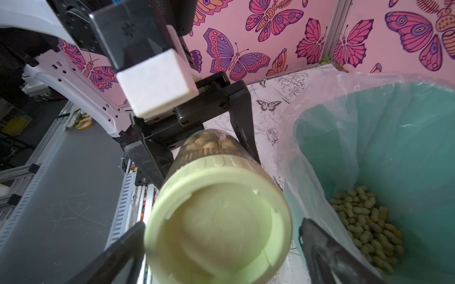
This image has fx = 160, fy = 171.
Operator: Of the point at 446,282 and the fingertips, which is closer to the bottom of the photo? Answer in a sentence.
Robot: The point at 446,282 is closer to the bottom edge than the fingertips.
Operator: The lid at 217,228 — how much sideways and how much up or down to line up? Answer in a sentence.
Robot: You'd go 0.4 cm left and 0.9 cm up.
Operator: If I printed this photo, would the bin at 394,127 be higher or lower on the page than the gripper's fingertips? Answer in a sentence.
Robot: The bin at 394,127 is higher in the photo.
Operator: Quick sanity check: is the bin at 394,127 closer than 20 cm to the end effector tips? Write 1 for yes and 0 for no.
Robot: 0
